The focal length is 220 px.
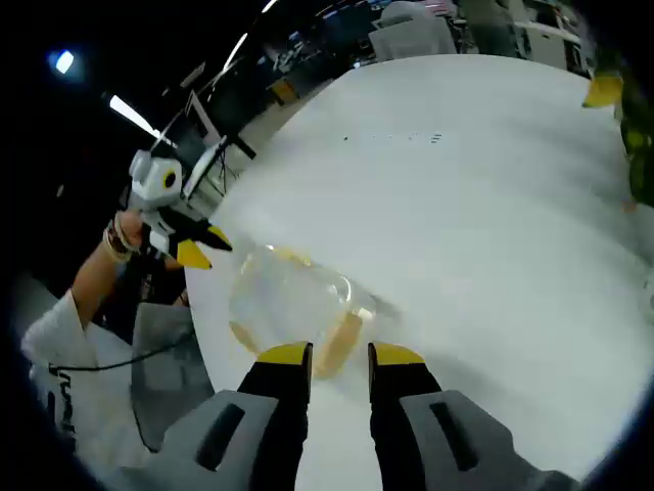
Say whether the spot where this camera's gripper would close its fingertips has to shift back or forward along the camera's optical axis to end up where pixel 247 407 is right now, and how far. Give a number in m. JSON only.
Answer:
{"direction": "back", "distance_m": 0.079}

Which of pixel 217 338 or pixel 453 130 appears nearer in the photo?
pixel 453 130

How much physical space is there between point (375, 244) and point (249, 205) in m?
0.424

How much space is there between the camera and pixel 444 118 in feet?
1.032

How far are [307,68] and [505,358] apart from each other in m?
5.880

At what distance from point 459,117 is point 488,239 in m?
0.264

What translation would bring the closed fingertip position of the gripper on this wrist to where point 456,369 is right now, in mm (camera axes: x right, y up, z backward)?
(99, -55, -25)

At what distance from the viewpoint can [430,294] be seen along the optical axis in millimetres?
204

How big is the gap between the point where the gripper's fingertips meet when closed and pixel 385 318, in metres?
0.103

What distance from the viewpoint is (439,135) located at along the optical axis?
0.984 feet

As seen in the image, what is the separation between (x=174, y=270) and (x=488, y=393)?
50.14 inches

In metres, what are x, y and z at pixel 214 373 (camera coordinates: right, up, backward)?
(-0.245, -0.253, -0.334)

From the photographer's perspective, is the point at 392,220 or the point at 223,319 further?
the point at 223,319

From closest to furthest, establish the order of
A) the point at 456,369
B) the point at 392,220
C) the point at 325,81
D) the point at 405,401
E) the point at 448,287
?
the point at 405,401 < the point at 456,369 < the point at 448,287 < the point at 392,220 < the point at 325,81

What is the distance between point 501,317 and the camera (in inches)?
5.92

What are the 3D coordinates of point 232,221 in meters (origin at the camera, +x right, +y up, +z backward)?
(-0.303, 0.082, -0.584)

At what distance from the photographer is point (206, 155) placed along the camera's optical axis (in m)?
0.766

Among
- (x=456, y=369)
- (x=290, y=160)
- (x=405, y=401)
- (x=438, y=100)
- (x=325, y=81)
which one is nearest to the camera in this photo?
(x=405, y=401)

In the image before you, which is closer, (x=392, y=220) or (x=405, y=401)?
(x=405, y=401)

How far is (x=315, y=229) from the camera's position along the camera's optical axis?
35.1 centimetres

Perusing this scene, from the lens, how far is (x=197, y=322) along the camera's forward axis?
45.7cm

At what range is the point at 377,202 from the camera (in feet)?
0.999

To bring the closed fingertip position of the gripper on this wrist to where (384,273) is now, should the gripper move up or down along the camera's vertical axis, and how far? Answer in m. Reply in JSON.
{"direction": "up", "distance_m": 0.027}

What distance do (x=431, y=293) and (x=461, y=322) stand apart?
0.149ft

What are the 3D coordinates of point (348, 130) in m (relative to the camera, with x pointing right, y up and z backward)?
(0.033, 0.285, -0.464)

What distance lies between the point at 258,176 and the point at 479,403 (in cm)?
74.1

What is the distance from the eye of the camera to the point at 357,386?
7.75 inches
